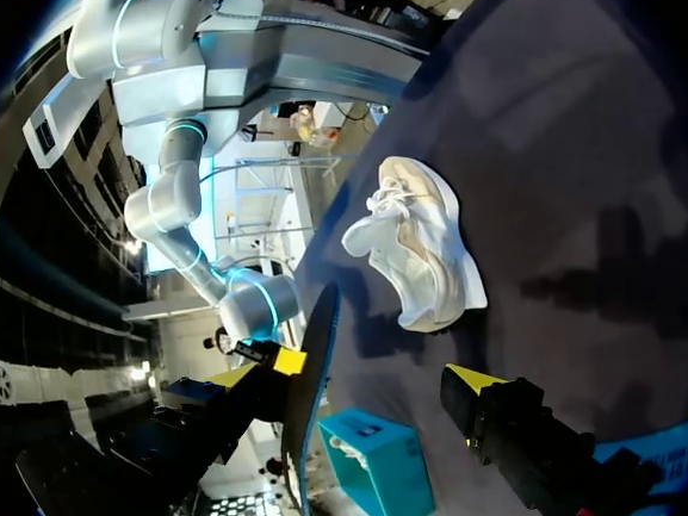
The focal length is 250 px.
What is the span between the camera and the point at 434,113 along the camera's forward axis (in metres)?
0.35

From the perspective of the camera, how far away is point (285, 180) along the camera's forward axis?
350.8 cm

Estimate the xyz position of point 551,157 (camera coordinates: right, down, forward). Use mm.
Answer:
(233, -120, 198)

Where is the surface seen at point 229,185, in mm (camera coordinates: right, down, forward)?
(-1585, -1023, 3148)

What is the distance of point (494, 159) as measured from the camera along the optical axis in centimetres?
27.2

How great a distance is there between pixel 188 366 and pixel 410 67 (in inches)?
299.07

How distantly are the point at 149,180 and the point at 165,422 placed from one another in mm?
2395

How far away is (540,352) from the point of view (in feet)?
0.74

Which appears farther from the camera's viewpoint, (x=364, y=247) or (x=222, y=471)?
(x=222, y=471)

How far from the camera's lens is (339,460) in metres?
0.66

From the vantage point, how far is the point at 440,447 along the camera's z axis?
0.38 m

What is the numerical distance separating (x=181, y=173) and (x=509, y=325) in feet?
2.13

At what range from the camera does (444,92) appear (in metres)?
0.32

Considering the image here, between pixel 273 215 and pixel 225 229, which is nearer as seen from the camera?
pixel 225 229

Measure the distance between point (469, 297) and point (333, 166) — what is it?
239.8 centimetres

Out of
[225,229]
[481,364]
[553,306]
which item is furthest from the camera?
[225,229]

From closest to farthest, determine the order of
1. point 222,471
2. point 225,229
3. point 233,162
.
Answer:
point 233,162 < point 225,229 < point 222,471

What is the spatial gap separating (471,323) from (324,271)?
0.58m

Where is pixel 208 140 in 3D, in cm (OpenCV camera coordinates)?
(-39.7, -34.9, 60.2)

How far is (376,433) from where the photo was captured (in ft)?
1.64

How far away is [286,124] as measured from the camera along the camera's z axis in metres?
2.58

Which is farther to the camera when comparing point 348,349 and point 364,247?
point 348,349

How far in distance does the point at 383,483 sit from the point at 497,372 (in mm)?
363
